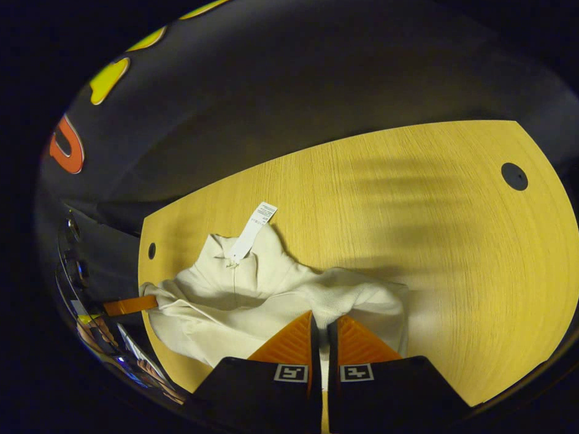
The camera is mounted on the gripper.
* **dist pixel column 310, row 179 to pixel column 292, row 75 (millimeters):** 197
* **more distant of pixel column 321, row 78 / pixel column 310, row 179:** pixel column 310, row 179
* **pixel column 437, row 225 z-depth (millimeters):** 202
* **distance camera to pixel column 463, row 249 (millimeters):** 172
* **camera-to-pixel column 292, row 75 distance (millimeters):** 184
